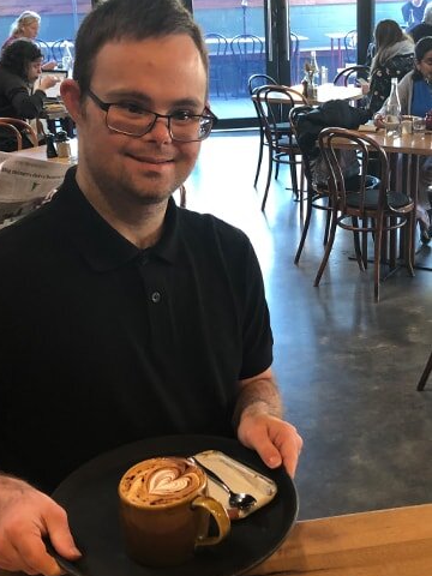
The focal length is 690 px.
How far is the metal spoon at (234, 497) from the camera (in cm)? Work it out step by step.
Edges: (189, 458), (254, 502)
Actual size parallel to the image plane ~ 9.6 cm
Size in pixels = sqrt((254 - 189)**2 + (502 - 458)**2) = 78 px
Depth = focal length * actual size / size in pixels = 690 * 9.6 / 78 = 84.9 cm
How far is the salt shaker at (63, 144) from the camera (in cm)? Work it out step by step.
Edges: (61, 130), (64, 158)
Actual size parallel to the image plane ~ 15.9 cm
Size in pixels = sqrt((64 - 61)**2 + (158 - 130)**2) = 28 px
Depth = focal length * actual size / size in pixels = 690 * 15.9 / 28 = 391.8 cm
